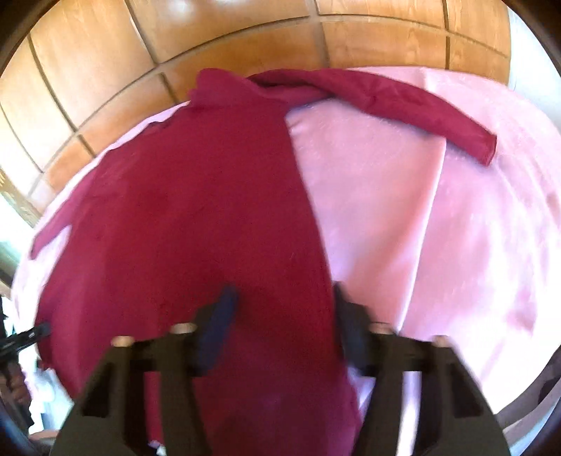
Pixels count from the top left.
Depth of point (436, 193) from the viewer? 12.0 centimetres.
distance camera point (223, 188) 16.0 centimetres.
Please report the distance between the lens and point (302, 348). 9.2 centimetres.
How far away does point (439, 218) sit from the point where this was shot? 11.0 centimetres.
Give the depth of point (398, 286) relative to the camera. 9.6 centimetres.
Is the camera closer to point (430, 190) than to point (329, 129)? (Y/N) Y.
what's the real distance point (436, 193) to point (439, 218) 2.2 centimetres.
